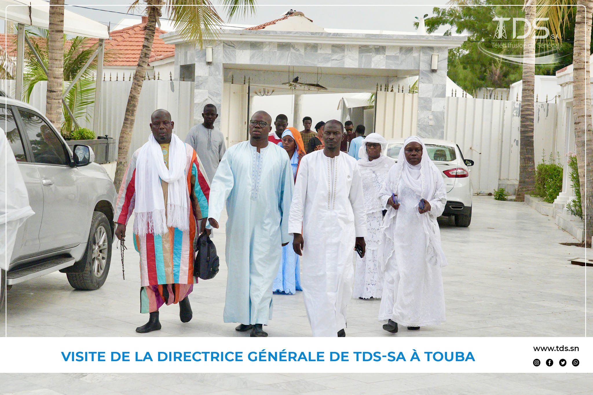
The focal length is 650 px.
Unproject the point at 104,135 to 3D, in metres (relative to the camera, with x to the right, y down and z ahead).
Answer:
(-4.68, -1.51, 15.90)

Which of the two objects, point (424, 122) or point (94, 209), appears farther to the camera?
point (424, 122)

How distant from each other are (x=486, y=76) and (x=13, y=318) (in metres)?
29.4

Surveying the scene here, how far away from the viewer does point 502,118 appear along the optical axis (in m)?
18.3

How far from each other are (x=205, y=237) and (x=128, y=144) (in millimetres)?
8087

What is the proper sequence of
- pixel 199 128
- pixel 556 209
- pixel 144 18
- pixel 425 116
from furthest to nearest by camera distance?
pixel 144 18, pixel 425 116, pixel 556 209, pixel 199 128

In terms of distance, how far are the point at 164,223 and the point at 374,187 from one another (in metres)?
2.49

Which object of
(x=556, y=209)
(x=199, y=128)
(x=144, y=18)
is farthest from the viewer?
(x=144, y=18)

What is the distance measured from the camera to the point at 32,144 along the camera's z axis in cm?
573

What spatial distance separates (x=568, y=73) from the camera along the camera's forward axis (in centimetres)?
1356

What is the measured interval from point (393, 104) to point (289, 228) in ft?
42.6

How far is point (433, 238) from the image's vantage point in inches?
214

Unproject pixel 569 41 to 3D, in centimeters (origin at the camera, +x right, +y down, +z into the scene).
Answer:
(948, -541, 2258)

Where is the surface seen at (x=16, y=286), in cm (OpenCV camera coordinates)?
(-293, 93, 682)

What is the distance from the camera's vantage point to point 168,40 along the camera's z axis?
54.7ft

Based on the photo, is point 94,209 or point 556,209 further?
point 556,209

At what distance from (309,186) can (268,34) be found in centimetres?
1128

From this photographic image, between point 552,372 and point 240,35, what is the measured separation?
12762 millimetres

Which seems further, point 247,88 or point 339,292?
point 247,88

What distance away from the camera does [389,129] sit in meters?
17.4

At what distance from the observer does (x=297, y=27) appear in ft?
61.8

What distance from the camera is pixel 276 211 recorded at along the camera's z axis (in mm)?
5207

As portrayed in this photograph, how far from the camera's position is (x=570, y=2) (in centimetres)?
1266
